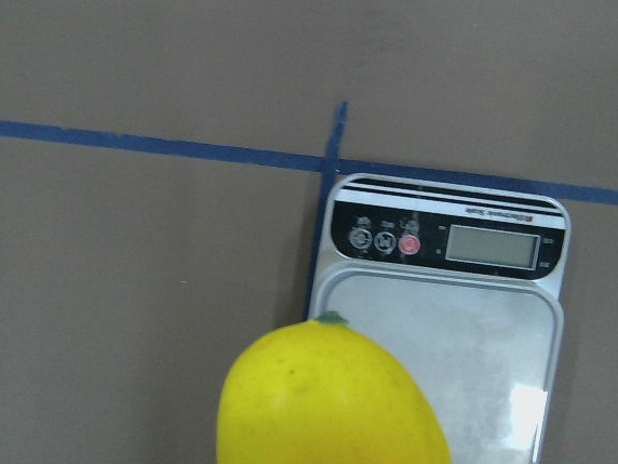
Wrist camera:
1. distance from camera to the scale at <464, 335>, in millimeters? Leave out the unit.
294
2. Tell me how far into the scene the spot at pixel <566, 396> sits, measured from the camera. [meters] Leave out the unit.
0.337
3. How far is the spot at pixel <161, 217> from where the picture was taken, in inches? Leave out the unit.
12.5
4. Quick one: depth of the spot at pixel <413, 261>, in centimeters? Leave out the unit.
30.2
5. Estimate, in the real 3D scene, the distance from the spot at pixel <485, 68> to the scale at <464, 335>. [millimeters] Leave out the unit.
165
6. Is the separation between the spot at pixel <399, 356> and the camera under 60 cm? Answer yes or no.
Yes
